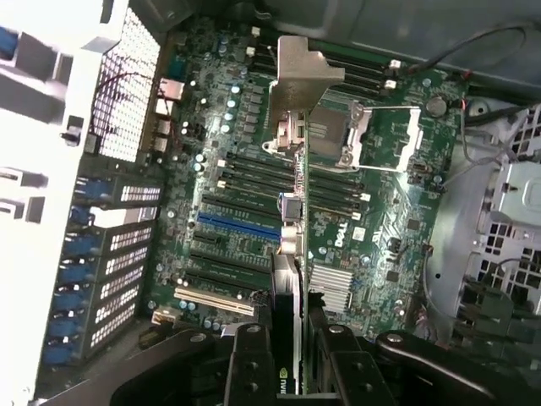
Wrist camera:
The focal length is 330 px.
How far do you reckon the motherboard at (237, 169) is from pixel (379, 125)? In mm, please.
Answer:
155 millimeters
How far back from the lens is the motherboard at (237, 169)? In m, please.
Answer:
0.347 meters
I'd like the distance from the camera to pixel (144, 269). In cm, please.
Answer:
35.3 centimeters
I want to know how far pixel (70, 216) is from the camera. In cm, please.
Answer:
20.9 centimeters
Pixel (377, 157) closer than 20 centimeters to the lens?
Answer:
No
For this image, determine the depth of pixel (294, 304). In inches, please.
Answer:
5.3 inches
